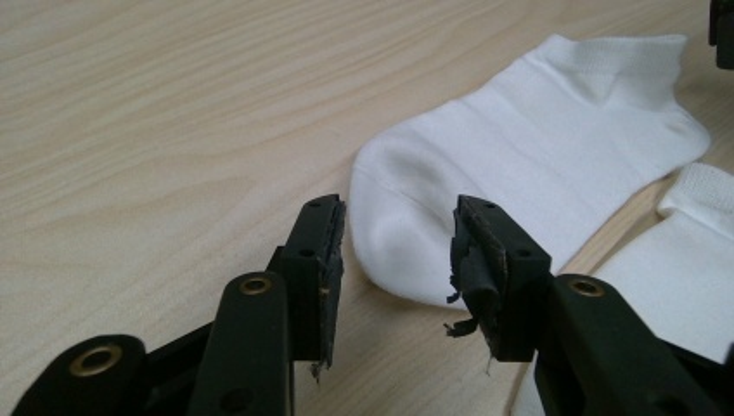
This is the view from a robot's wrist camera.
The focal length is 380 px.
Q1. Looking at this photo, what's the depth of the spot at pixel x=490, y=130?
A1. 16.8 centimeters.

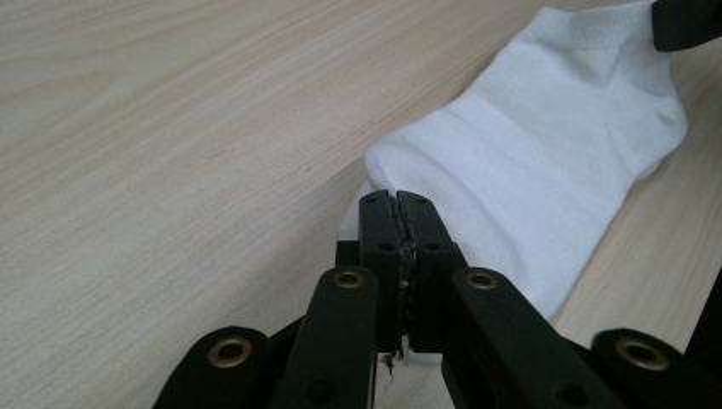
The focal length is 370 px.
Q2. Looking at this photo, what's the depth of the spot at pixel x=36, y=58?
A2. 15.2 centimeters.

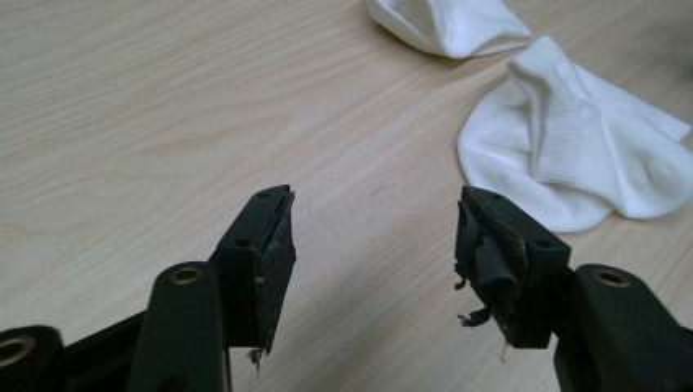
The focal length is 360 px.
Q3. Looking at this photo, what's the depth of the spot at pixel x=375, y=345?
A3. 12.1 centimeters.

